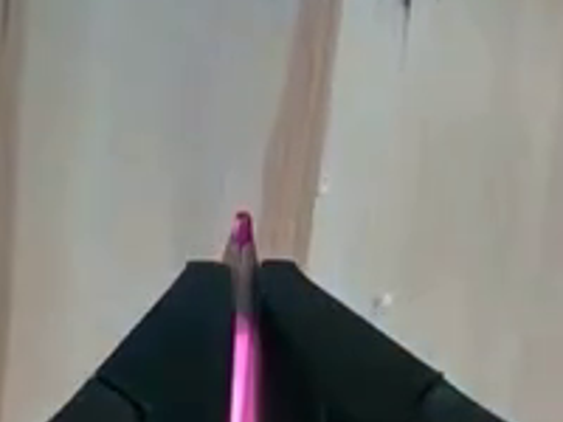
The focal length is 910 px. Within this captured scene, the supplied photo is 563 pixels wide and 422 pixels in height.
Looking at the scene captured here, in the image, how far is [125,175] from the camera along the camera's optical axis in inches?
7.08

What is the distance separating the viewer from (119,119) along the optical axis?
0.584 ft

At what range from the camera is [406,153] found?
0.18 metres

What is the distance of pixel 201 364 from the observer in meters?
0.08

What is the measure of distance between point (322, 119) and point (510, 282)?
4.9 centimetres

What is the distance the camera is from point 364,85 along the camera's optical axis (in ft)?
0.58

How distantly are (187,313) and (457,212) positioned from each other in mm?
104

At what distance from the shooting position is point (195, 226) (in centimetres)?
18.2

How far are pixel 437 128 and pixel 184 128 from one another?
49 millimetres

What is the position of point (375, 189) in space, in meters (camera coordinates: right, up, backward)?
(0.018, 0.004, -0.182)

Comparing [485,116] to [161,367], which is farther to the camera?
[485,116]

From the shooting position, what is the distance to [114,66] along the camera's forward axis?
0.578 feet

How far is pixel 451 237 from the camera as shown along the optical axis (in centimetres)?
18.3

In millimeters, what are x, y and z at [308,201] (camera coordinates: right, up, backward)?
(5, 2, -182)

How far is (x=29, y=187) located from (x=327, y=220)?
6.0cm

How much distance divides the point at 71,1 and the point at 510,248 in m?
0.10

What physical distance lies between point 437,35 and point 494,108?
0.02 meters

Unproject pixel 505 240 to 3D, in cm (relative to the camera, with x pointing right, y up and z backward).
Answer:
(4.3, -0.5, -18.4)

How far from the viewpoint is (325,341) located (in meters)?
0.08
